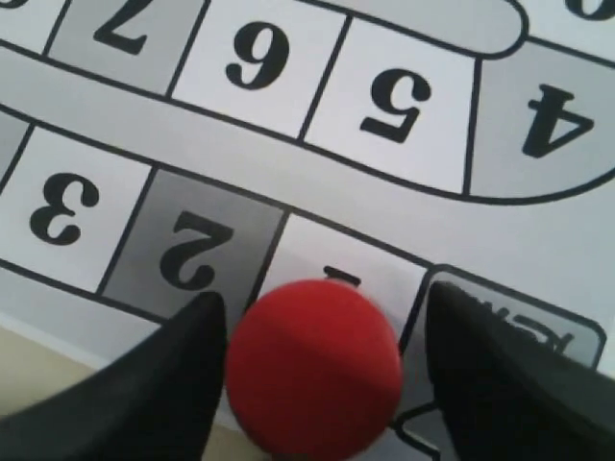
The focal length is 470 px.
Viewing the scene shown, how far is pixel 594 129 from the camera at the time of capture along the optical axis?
145mm

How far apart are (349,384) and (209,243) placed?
76 millimetres

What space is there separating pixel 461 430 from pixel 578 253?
0.072m

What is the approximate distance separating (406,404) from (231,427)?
53 millimetres

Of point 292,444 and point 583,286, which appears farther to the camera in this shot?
point 583,286

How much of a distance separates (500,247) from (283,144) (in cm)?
7.4

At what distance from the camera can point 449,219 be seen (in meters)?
0.146

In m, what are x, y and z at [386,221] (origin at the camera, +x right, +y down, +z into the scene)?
(0.025, 0.003, 0.147)

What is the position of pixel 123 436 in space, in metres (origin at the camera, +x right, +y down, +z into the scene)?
(-0.023, 0.029, 0.061)

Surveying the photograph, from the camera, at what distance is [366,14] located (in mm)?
156

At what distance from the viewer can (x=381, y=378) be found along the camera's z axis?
90 millimetres

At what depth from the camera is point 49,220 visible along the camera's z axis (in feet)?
0.513

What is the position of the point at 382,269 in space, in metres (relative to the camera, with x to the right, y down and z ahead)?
(0.023, 0.018, 0.146)

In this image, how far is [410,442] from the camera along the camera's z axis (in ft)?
0.456

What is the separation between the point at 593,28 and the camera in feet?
0.489

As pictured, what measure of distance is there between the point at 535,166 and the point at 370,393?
9.3 cm

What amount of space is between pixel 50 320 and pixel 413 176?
4.86 inches

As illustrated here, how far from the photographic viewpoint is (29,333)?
151 millimetres

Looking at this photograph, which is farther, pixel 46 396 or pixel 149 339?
pixel 46 396

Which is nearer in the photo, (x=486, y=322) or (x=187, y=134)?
(x=486, y=322)

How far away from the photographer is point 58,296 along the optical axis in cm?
15.3
